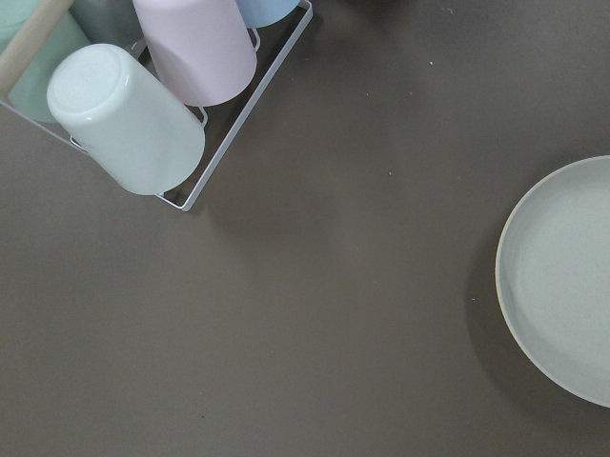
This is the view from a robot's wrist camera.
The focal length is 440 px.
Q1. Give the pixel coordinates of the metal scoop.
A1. Metal scoop not visible.

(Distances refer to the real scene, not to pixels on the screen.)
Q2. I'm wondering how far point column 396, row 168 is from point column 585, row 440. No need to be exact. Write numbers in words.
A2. Eleven inches.

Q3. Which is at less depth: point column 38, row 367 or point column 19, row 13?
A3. Point column 19, row 13.

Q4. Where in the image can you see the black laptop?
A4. No black laptop visible.

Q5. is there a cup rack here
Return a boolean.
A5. True

